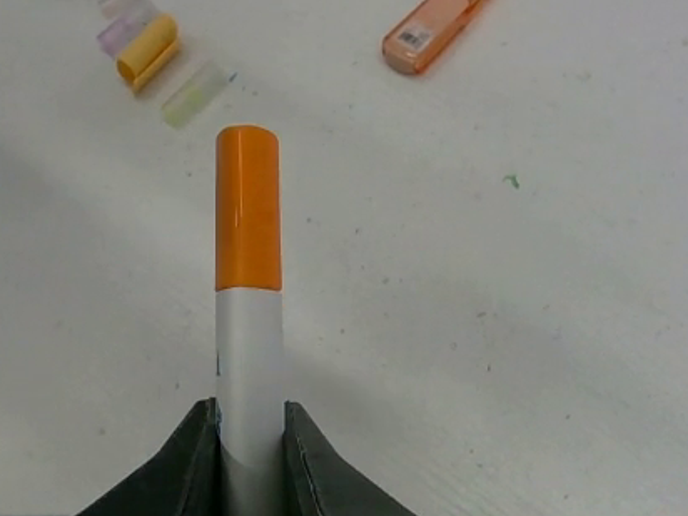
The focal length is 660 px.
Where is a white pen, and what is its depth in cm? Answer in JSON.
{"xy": [251, 346], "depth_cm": 11.5}
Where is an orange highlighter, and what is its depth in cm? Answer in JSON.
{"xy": [445, 14], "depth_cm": 33.2}
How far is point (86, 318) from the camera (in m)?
0.325
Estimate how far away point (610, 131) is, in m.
0.304
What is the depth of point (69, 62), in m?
0.391
